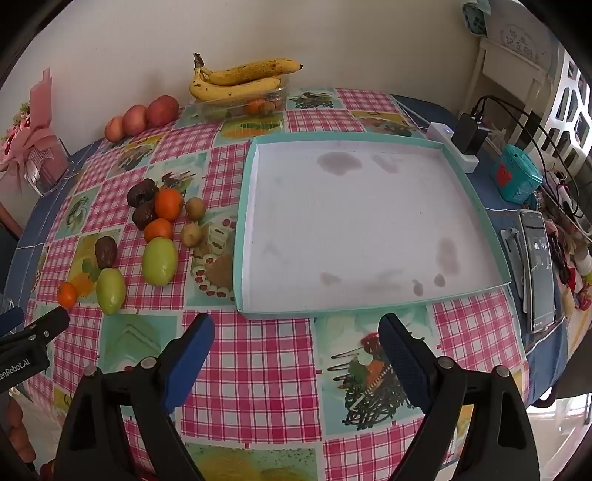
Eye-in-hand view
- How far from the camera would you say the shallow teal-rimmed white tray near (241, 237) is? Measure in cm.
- 20 cm
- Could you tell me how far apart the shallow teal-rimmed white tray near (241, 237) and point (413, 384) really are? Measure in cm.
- 18 cm
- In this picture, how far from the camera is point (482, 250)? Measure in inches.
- 8 in
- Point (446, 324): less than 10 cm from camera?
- no
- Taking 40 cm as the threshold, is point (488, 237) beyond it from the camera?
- no
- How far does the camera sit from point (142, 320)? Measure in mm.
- 190 mm
